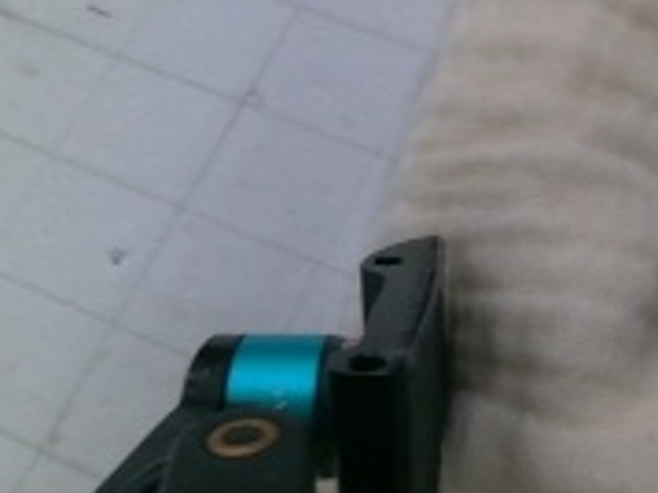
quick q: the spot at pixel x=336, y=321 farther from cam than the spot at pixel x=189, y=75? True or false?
false
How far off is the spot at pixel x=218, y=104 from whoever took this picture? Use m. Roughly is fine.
approx. 0.14 m
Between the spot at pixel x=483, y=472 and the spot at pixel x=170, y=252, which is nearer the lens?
the spot at pixel x=483, y=472
